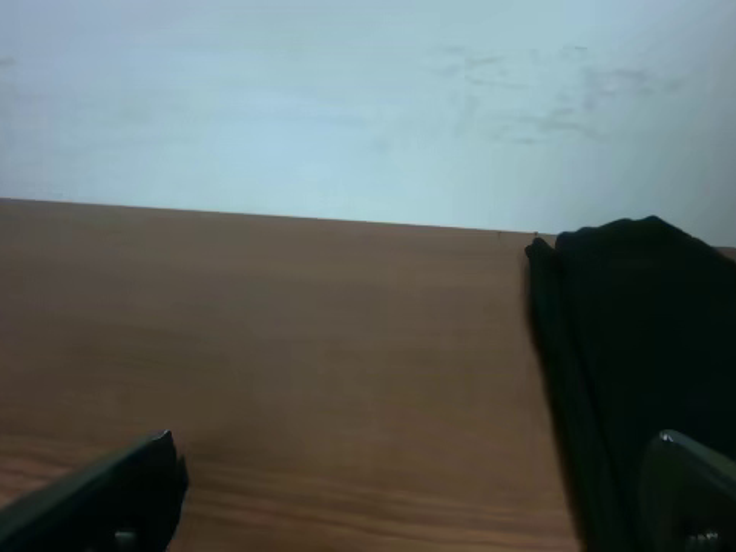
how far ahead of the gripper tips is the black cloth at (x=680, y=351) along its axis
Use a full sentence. The forward distance from the fingertips along the tool axis to the black cloth at (x=680, y=351) is 26.2 centimetres.
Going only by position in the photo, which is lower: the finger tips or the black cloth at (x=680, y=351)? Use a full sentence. The finger tips are lower in the photo.
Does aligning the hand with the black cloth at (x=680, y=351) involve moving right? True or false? True.
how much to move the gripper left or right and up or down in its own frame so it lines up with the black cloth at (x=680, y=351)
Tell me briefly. It's 21.2 centimetres to the right and 14.9 centimetres down.
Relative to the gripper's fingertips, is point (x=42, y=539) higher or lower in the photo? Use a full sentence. In the photo, point (x=42, y=539) appears lower than the gripper's fingertips.
